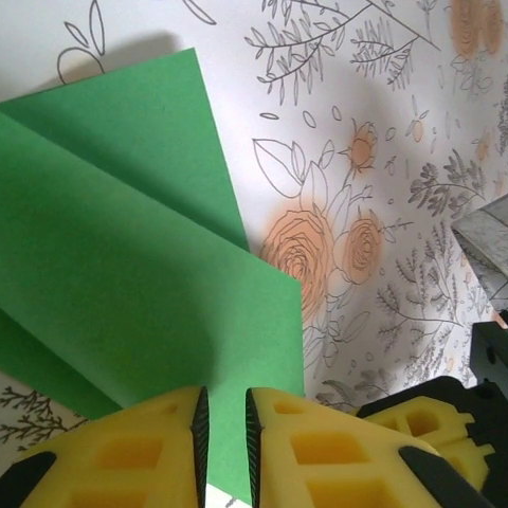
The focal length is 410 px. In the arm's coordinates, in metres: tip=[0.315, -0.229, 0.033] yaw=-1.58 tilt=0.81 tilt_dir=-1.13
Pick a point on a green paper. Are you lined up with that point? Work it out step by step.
Green paper: at (150, 304)
Where the gripper would land, going straight down: (193, 388)
Error right in the image ≈ -0.012 m
Error up in the image ≈ 0.024 m
Image right, in the arm's axes = (cos(yaw), sin(yaw)) = (cos(-1.58), sin(-1.58)) = (-0.009, -1.000)
Image up, in the arm's axes = (-sin(yaw), cos(yaw)) = (1.000, -0.009)
Move = error right × image right + error up × image up = -0.012 × (-0.009, -1.000) + 0.024 × (1.000, -0.009) = (0.024, 0.012) m
New position = tip + move = (0.315, -0.229) + (0.024, 0.012) = (0.339, -0.217) m
Length of the move = √(0.024² + 0.012²) = 0.027 m
Lined up (within 0.02 m)? 0.027 ≥ 0.02, so no
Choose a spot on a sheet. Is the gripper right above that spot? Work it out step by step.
Sheet: at (429, 92)
Where the gripper would land, going straight down: (193, 388)
Error right in the image ≈ 0.141 m
Error up in the image ≈ 0.092 m
Image right, in the arm's axes = (cos(yaw), sin(yaw)) = (cos(-1.58), sin(-1.58)) = (-0.009, -1.000)
Image up, in the arm's axes = (-sin(yaw), cos(yaw)) = (1.000, -0.009)
Move = error right × image right + error up × image up = 0.141 × (-0.009, -1.000) + 0.092 × (1.000, -0.009) = (0.091, -0.142) m
New position = tip + move = (0.315, -0.229) + (0.091, -0.142) = (0.406, -0.371) m
Length of the move = √(0.091² + (-0.142)²) = 0.169 m
Lined up (within 0.02 m)? 0.169 ≥ 0.02, so no
